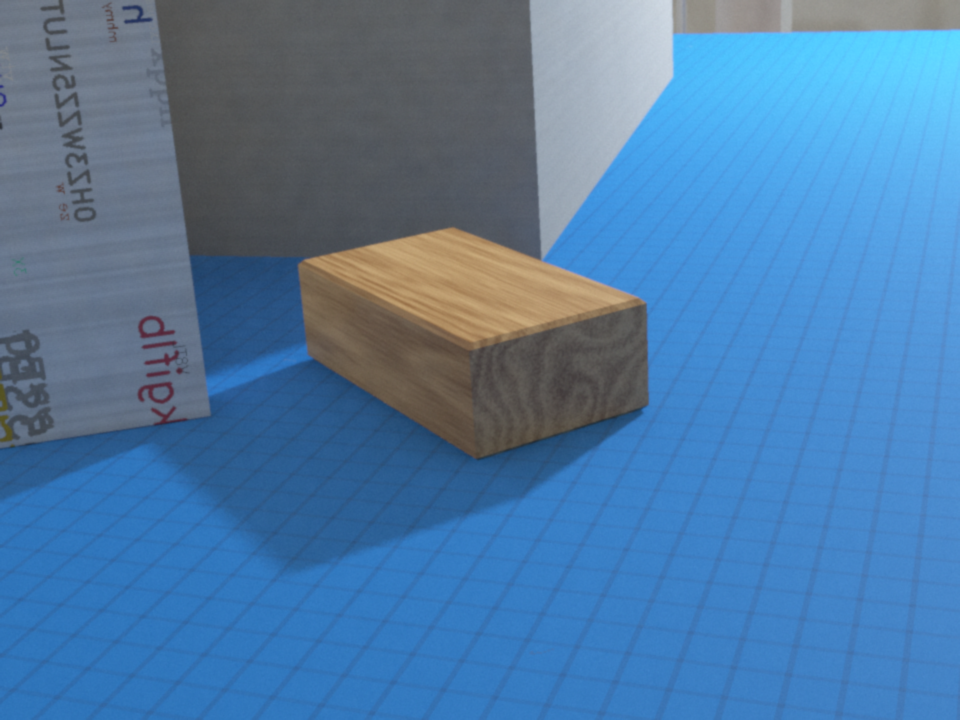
distance from pixel [908, 7] to pixel [183, 56]?
(a) 708.1 centimeters
(b) 341.2 centimeters
(c) 164.4 centimeters
(d) 79.2 centimeters
Answer: (b)
From where the camera is, is pixel [183, 56] the more distant one compared to pixel [606, 333]?
(a) Yes
(b) No
Answer: (a)
i need the depth for the block at [476, 338]
(a) 35.9 centimeters
(b) 8.8 centimeters
(c) 17.7 centimeters
Answer: (a)
camera to pixel [442, 126] longer than camera to pixel [881, 359]?
(a) Yes
(b) No
Answer: (a)
Does the camera see pixel [915, 239] at a greater distance than pixel [528, 262]?
(a) Yes
(b) No
Answer: (a)
How long would a straight line from the block at [476, 338] to pixel [915, 239] be?
(a) 24.0 centimeters
(b) 37.0 centimeters
Answer: (a)
i need the depth for pixel [908, 7]
(a) 254.0 centimeters
(b) 363.3 centimeters
Answer: (b)
